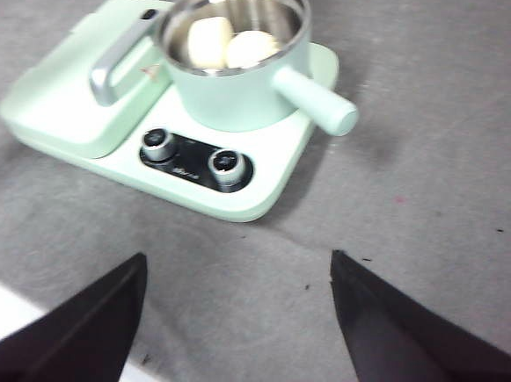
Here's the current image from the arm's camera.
The mint-green round steamer pot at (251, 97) sits 0.280 meters from the gripper's fingertips.
